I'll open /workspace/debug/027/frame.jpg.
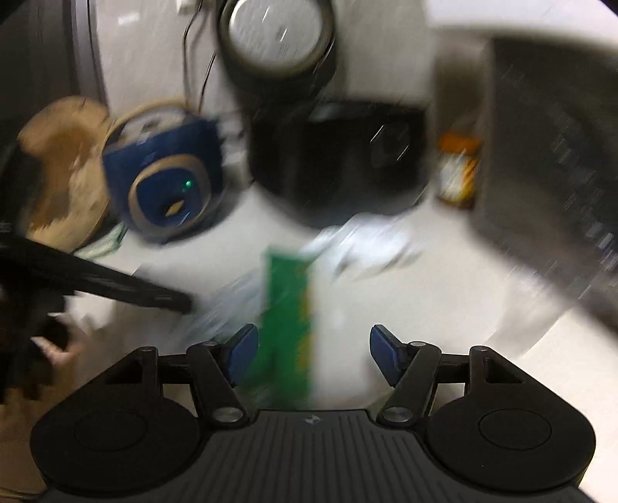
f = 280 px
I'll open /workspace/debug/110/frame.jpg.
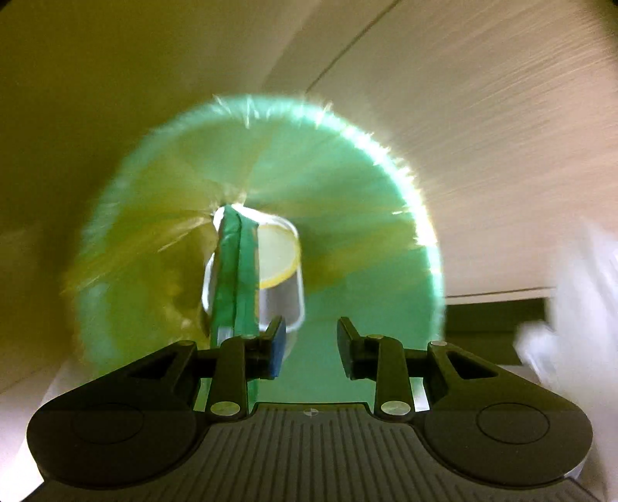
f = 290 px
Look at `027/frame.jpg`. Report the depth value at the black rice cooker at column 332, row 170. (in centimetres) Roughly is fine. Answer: About 34 centimeters from the camera.
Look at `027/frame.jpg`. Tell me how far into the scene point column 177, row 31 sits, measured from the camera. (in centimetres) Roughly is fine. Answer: Depth: 42 centimeters.
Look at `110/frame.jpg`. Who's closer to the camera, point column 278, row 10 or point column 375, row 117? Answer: point column 278, row 10
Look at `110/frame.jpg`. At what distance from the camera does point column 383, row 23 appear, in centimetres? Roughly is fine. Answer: That's 17 centimeters.
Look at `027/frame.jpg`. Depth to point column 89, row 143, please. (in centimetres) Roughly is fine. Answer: Close to 41 centimeters.
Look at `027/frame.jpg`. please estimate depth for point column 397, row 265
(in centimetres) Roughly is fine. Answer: The camera is 34 centimeters from point column 397, row 265.
